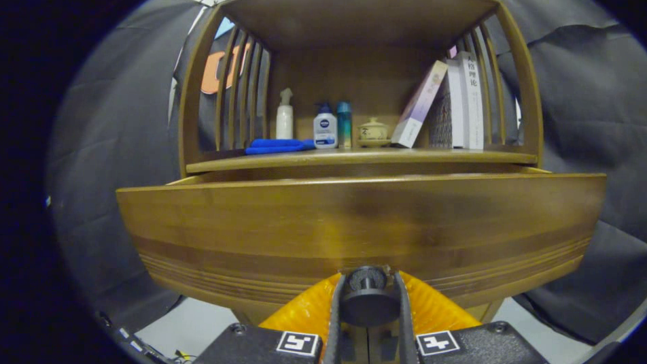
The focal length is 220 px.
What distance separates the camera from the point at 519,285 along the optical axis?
122mm

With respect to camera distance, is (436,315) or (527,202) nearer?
(436,315)

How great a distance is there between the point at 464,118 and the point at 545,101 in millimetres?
583

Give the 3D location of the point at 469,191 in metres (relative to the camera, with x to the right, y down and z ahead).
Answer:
(0.090, 0.006, 0.114)

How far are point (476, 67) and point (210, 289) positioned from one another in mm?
635

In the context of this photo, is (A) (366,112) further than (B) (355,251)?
Yes

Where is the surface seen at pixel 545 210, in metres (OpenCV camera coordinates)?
(0.174, 0.024, 0.103)

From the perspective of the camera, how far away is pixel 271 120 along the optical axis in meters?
0.630

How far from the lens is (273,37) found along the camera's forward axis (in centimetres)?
47.4

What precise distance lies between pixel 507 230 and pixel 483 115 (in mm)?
380

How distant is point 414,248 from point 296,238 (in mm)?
77

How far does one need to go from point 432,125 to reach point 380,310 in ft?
1.850

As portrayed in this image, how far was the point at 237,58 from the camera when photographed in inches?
15.37

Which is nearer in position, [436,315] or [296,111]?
[436,315]

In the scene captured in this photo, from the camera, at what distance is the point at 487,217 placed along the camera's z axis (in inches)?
4.51

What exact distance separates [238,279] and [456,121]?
489 millimetres

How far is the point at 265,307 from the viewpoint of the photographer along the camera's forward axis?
0.523ft

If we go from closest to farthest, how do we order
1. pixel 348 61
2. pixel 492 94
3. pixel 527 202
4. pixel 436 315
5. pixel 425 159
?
pixel 436 315, pixel 527 202, pixel 425 159, pixel 492 94, pixel 348 61

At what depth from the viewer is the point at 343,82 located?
0.579 metres

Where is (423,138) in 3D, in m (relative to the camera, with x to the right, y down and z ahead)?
(0.278, -0.143, 0.562)

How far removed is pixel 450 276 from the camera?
12.9 cm

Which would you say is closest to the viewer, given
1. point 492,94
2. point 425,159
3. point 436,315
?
point 436,315

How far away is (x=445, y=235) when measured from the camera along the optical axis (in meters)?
0.122
